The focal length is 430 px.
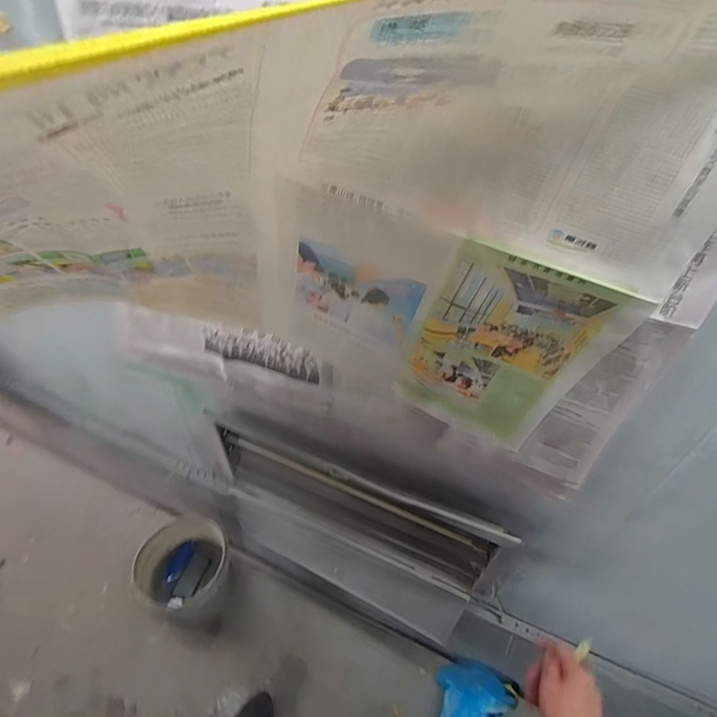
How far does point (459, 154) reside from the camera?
1.222ft

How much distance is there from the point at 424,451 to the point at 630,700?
3.761 ft

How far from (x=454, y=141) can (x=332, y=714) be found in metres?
1.590

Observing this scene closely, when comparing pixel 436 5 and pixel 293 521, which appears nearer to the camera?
pixel 436 5

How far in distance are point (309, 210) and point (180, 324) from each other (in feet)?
1.286

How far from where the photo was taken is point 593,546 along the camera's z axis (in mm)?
794

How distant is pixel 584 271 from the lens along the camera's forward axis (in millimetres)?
408

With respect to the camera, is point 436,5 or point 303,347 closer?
point 436,5

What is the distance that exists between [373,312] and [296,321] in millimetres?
132

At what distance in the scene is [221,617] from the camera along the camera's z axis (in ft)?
4.753

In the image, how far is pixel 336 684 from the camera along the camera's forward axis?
1344 millimetres

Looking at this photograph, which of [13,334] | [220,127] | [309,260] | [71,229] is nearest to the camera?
[220,127]

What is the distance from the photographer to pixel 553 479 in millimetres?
612

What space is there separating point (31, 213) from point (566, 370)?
560mm

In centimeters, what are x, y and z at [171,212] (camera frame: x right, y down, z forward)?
(-17.9, -14.0, 40.9)

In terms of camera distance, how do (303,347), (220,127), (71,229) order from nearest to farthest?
(220,127) → (71,229) → (303,347)

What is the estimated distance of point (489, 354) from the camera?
0.513 meters

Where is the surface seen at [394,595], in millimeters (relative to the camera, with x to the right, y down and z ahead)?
(95, 628, 1127)

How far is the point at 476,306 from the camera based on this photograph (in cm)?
46.1

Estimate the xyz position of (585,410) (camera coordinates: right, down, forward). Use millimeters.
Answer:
(280, 64, 525)

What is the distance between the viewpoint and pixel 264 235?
0.476 metres

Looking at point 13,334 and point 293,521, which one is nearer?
point 293,521

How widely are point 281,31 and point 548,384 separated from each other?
457 mm
